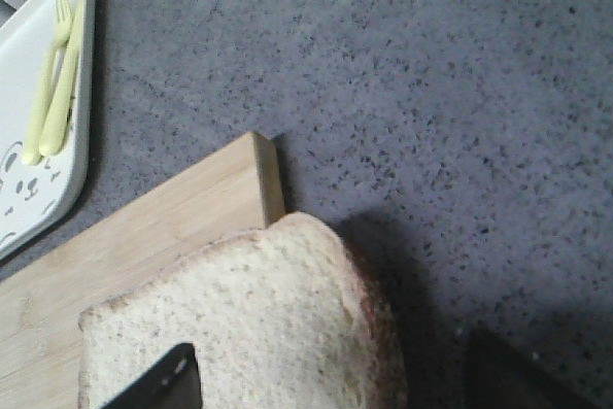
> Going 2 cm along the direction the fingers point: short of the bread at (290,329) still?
yes
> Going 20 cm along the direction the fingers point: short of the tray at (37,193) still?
yes
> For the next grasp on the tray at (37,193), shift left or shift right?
left
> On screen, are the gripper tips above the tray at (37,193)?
no
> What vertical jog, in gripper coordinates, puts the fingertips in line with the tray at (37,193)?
down 2.7 cm
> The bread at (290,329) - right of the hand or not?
no
